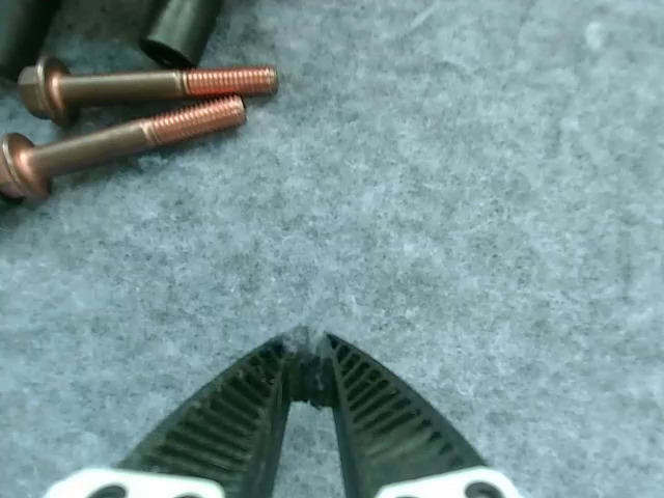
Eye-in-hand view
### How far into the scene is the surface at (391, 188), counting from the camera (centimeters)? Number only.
14.3

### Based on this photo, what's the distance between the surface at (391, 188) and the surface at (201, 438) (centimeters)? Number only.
8.8

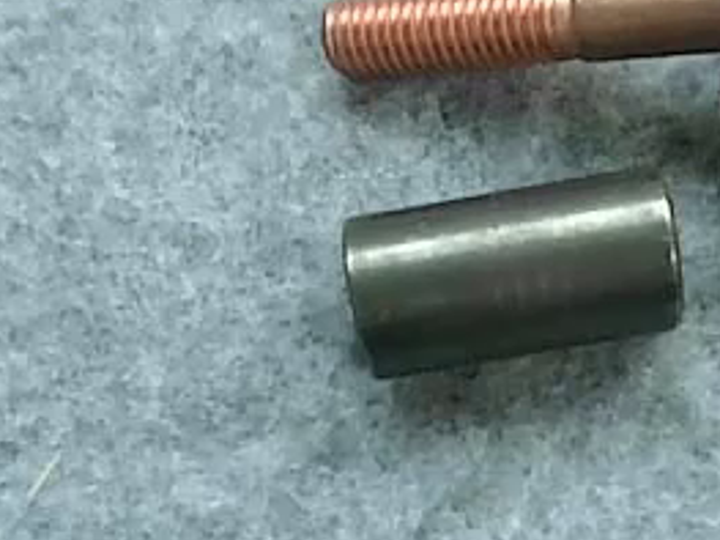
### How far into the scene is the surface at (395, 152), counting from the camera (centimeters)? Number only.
14.8

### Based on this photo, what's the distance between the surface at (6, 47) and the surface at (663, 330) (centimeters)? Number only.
8.5

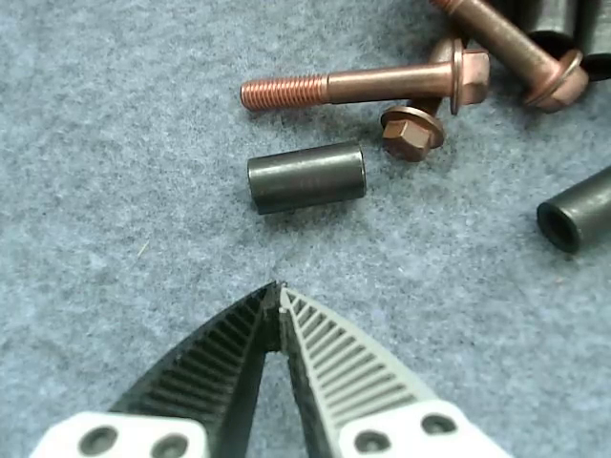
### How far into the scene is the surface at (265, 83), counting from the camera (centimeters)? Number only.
13.8

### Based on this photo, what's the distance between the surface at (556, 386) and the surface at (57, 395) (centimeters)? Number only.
15.5

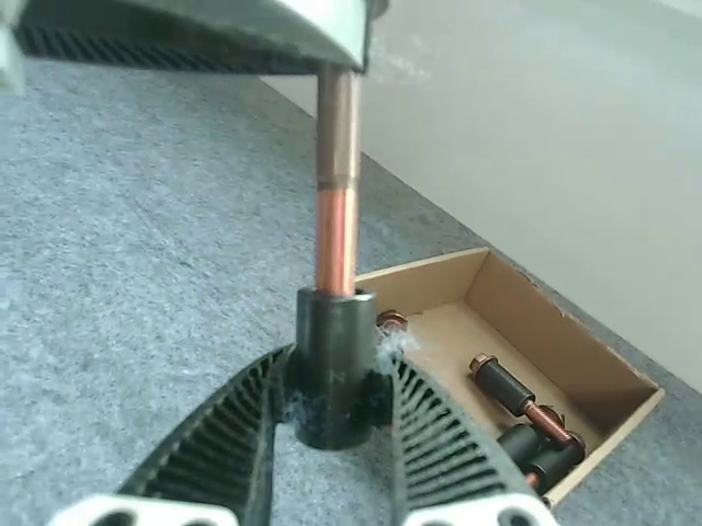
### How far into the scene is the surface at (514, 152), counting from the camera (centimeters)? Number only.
46.8

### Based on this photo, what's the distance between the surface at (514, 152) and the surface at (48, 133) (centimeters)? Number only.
39.9

